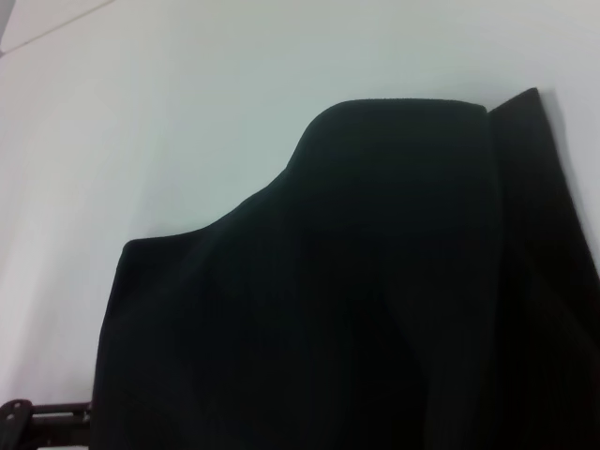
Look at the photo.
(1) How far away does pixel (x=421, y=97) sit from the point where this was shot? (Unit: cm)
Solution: 28.5 centimeters
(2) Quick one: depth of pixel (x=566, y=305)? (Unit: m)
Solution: 0.211 meters
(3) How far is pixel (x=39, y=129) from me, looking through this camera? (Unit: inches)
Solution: 22.2 inches
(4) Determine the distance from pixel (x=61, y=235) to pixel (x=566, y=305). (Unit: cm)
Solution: 38.9 centimeters
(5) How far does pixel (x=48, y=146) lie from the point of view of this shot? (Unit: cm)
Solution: 54.0 centimeters
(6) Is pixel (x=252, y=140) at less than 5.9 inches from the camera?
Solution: No
